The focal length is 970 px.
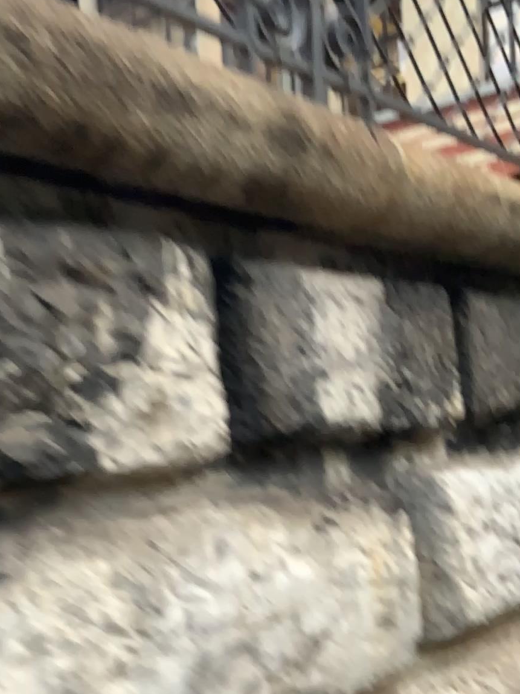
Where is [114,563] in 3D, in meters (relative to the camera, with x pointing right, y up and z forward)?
(-0.19, -0.29, 1.27)

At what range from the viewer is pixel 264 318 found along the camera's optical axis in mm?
1631

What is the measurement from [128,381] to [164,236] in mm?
252

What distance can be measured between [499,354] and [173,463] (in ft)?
3.94

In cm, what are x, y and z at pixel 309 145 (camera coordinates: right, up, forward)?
(8, 32, 157)

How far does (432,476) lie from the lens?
2058mm

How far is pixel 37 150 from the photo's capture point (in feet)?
3.95

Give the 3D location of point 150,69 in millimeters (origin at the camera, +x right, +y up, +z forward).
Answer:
(-141, 358, 1260)

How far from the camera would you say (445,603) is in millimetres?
2028

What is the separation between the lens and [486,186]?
2111 millimetres

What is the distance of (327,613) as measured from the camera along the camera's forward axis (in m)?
1.66

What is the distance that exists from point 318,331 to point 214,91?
544 millimetres

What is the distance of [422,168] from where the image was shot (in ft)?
6.23

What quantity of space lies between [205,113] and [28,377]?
0.45 meters

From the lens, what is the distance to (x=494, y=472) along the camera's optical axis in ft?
7.36

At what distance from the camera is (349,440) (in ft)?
6.27

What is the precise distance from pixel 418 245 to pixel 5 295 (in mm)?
1181
